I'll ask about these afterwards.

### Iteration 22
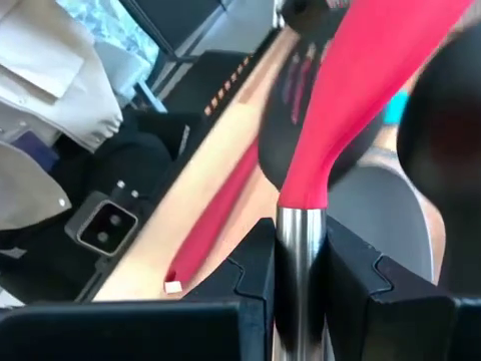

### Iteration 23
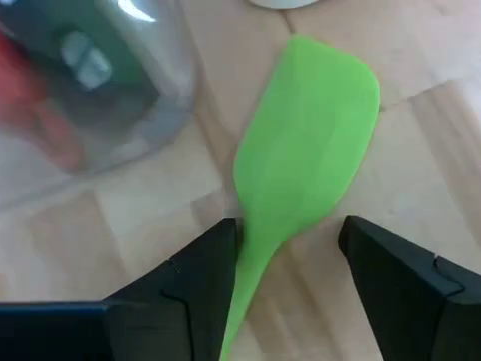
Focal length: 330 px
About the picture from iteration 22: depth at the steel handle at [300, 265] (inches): 3.2
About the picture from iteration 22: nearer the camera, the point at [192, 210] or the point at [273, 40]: point at [192, 210]
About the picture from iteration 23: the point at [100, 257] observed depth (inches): 4.1
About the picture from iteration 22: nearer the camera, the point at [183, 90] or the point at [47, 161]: point at [47, 161]
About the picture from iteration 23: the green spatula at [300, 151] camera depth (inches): 3.8
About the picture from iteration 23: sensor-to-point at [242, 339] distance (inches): 3.7
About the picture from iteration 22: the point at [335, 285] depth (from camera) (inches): 3.1
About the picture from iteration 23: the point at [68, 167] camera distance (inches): 4.1
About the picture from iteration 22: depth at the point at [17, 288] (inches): 28.2
